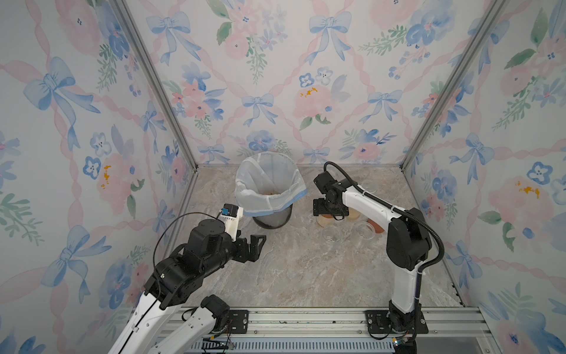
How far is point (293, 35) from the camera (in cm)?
79.7
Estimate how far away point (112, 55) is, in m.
0.68
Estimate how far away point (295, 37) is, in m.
0.80
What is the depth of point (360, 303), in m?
0.80
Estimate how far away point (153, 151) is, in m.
0.91
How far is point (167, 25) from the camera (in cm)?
76.0
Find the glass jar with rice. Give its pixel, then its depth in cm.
(330, 233), 97.0 cm
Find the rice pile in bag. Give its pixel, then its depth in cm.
(271, 191), 105.3 cm
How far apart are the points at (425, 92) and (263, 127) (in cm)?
72.9
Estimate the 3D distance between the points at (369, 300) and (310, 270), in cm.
23.4
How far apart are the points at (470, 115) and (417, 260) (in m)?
0.66
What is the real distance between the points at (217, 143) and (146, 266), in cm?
64.6
